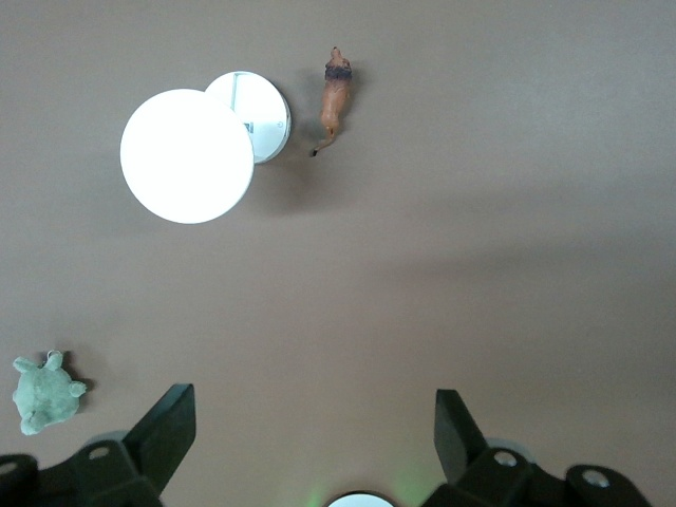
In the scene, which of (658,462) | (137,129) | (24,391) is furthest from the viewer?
(658,462)

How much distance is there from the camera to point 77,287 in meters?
0.623

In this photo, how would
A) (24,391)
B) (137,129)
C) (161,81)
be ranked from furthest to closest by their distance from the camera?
(24,391)
(161,81)
(137,129)

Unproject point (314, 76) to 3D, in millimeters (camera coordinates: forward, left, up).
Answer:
(554, 37, 246)

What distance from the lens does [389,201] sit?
58.7 cm

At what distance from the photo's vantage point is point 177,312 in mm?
629

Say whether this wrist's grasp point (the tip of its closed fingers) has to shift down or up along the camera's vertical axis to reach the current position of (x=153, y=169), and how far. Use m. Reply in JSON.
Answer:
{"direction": "up", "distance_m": 0.141}

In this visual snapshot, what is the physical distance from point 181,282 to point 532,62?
0.587m

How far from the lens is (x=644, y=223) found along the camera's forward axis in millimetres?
589

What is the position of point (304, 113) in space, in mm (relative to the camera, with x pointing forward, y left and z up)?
(564, 51, 200)

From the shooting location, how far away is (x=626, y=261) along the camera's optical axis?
60.1cm

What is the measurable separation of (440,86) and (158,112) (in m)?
0.372

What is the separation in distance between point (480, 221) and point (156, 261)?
48.1cm

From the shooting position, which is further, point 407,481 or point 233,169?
point 407,481

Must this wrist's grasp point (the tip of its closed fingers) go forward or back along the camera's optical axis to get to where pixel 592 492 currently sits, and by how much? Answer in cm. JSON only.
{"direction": "back", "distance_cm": 7.3}

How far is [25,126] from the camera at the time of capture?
1.879 ft

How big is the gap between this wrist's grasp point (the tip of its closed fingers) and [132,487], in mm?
85

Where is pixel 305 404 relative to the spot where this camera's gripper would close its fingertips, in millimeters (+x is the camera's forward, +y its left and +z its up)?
(494, 47, -173)

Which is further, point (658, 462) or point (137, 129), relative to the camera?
point (658, 462)

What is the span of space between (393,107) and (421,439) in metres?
0.520

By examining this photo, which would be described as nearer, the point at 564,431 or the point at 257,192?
the point at 257,192

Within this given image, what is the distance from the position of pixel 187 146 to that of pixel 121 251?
327mm

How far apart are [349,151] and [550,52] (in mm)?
299

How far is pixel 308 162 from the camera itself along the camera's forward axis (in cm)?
57.8

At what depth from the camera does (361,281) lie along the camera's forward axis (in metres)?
0.613

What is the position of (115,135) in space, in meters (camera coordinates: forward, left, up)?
(0.574, 0.319, 0.173)

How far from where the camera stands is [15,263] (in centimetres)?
61.6
